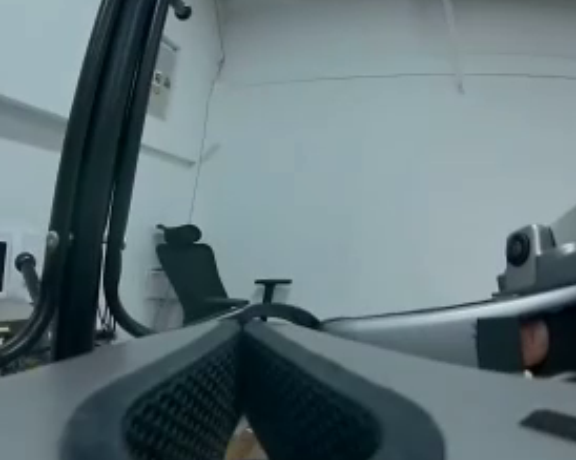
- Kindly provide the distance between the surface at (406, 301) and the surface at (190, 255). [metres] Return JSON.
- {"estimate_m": 1.35}
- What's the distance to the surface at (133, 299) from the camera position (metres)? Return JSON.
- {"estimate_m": 1.87}
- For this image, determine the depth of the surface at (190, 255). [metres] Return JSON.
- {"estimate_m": 1.99}
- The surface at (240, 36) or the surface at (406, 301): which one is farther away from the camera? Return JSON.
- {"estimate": "surface at (240, 36)"}
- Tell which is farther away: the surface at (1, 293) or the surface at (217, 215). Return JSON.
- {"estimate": "surface at (217, 215)"}
